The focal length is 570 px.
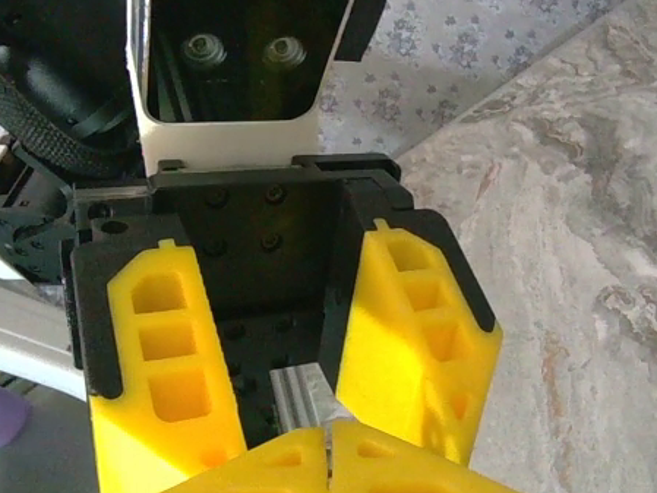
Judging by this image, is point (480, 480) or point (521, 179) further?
point (521, 179)

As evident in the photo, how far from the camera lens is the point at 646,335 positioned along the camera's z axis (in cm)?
42.2

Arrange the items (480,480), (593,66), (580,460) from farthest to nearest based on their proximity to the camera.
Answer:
(593,66)
(580,460)
(480,480)

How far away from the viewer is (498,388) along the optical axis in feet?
1.51

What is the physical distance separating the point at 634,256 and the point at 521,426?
0.544ft

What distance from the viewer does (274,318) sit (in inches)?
6.43

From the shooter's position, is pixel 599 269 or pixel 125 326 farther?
pixel 599 269

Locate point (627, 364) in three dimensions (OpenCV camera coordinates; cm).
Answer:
(21.8, 8.6, 41.8)

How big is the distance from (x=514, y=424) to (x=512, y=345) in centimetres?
6.7

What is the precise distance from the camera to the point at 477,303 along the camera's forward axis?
0.12m

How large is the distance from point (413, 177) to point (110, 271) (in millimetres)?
577

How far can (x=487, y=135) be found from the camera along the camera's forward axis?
2.096 ft

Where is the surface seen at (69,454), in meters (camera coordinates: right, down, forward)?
(-0.293, 0.235, 0.645)

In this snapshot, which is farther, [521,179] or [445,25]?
[445,25]

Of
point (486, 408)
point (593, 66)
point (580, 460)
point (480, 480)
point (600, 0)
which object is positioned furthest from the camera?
point (600, 0)

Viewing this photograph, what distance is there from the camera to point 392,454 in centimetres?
8.0

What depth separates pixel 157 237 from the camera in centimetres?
12.2

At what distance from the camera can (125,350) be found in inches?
3.86

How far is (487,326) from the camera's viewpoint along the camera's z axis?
0.393 ft

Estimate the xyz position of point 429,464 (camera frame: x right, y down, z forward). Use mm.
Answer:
(13, 29, 77)

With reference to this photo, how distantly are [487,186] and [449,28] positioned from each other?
0.680ft

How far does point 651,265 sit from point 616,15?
343 millimetres

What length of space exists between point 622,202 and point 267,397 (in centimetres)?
43.7
